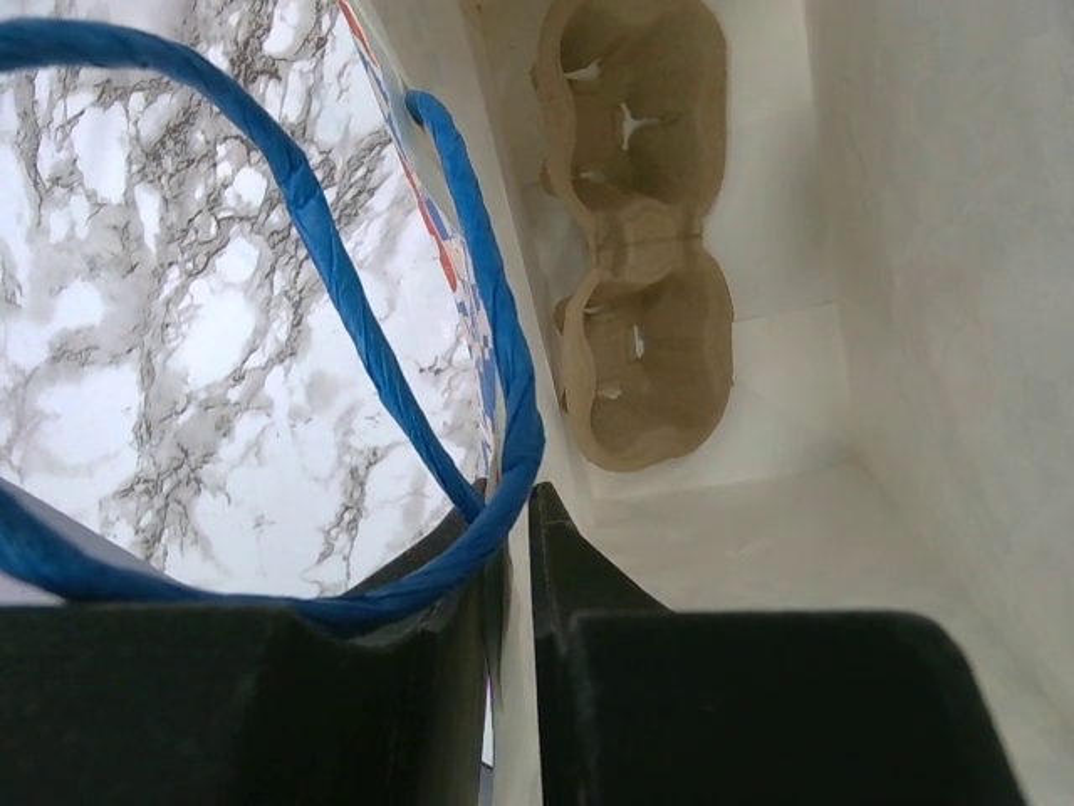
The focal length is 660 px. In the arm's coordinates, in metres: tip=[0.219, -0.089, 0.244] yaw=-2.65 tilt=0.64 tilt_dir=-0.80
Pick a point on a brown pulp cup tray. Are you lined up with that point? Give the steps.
Brown pulp cup tray: at (628, 71)
Spot straight below the gripper: (609, 345)
Gap right in the image ≈ 0.006 m
Gap up in the image ≈ 0.134 m
Image right, in the arm's axes = (cos(yaw), sin(yaw)) = (cos(-2.65), sin(-2.65)) = (-0.882, -0.472)
Image up, in the arm's axes = (-sin(yaw), cos(yaw)) = (0.472, -0.882)
Move = gap right × image right + gap up × image up = 0.006 × (-0.882, -0.472) + 0.134 × (0.472, -0.882) = (0.058, -0.121) m
Target = tip + move = (0.219, -0.089) + (0.058, -0.121) = (0.277, -0.210) m
Distance to move = √(0.058² + (-0.121)²) = 0.134 m
Lined up (within 0.02 m)? 0.134 ≥ 0.02, so no
